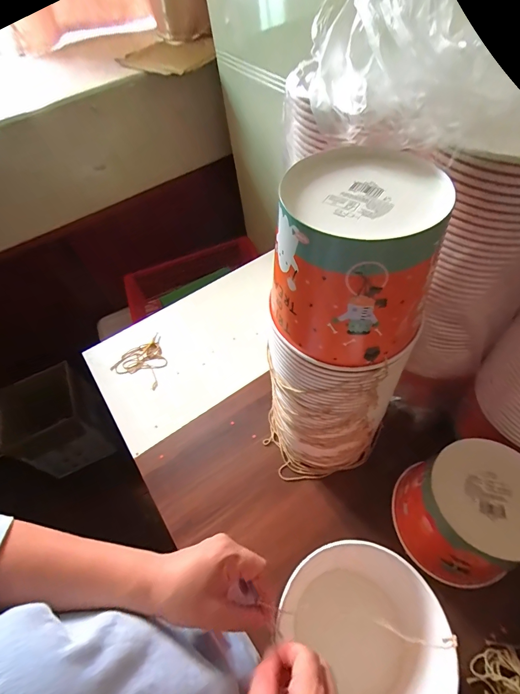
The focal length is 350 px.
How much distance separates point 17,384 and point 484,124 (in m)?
1.291

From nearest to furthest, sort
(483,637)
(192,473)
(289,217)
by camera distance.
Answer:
(289,217)
(483,637)
(192,473)

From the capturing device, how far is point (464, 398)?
0.543 metres

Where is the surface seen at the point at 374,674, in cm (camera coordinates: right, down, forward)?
(12.8, 36.4, 39.2)

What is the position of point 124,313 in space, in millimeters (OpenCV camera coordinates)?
(-481, -119, 1248)

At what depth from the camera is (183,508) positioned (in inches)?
21.28

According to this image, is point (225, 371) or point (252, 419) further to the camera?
point (225, 371)

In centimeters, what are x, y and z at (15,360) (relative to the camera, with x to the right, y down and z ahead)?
(-79.6, 4.4, 114.3)

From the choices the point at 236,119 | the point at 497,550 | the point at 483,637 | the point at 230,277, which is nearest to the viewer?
the point at 497,550

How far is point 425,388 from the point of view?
1.768 feet

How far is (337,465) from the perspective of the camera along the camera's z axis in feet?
1.794

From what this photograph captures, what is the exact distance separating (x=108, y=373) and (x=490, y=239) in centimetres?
64.3

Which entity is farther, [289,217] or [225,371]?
[225,371]

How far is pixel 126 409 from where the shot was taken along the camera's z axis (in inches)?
25.12

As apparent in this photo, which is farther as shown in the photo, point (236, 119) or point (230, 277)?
point (236, 119)

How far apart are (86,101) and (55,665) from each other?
3.420 feet

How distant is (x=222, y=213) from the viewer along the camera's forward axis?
1211mm

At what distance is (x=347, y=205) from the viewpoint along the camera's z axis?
280mm

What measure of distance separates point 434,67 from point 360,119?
63mm

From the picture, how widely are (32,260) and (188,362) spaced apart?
1.966 feet

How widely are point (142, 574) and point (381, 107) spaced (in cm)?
46.3

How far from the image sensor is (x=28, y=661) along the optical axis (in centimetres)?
18.2

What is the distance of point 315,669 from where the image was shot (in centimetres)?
27.0
